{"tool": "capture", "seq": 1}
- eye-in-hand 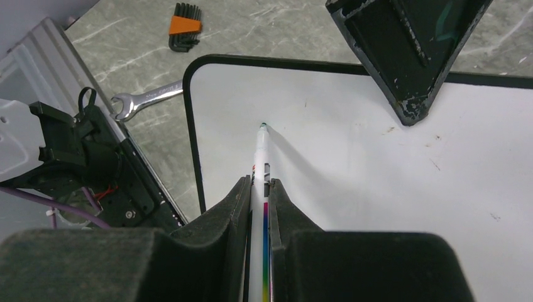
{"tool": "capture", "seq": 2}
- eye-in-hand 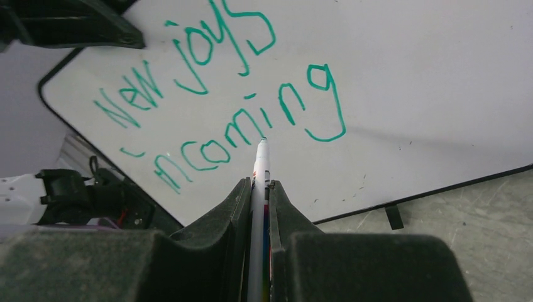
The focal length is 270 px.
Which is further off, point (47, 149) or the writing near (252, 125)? point (47, 149)
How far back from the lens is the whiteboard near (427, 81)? 0.215 m
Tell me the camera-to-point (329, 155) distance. 0.274 m
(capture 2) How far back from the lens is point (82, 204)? 0.450 m
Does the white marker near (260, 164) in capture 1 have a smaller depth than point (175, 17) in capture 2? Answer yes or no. yes
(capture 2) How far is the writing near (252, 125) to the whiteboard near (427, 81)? 0.156 m
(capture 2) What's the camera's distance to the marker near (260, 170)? 0.154 m
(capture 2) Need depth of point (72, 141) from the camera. 0.686 m
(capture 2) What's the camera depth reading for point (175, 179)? 0.332 m
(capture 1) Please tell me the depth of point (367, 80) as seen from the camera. 0.157 m
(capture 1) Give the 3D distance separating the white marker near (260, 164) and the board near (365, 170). 0.078 m
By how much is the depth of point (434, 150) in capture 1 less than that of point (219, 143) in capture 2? 0.120 m
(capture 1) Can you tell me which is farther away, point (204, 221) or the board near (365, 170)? the board near (365, 170)
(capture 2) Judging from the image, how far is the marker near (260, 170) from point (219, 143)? 0.144 m
